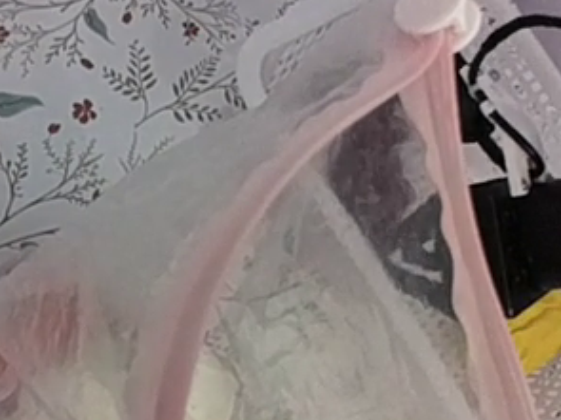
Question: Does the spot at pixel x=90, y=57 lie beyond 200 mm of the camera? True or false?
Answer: true

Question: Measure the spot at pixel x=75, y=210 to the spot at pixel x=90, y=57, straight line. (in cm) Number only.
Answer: 11.0

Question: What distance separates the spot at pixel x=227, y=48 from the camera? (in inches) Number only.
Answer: 18.5

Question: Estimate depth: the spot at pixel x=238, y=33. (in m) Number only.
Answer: 0.479

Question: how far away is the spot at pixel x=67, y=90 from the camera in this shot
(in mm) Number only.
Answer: 404

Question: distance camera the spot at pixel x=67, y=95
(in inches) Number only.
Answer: 15.9

